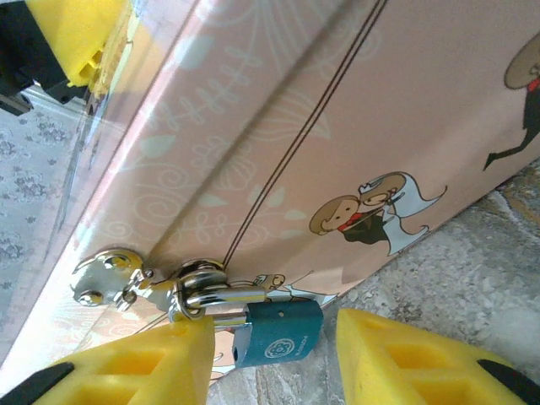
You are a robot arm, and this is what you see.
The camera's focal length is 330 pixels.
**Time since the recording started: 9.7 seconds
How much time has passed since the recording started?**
9.7 seconds have passed since the recording started.

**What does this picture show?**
Yellow gripper fingers are positioned around a teal padlock hanging from a metal clasp on a pink box decorated with cartoon figures.

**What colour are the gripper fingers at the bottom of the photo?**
Yellow with black tips

**Fingertips to the silver clasp at (126,283), what's the distance? [m]**
0.042

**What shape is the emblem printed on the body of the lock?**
Circular

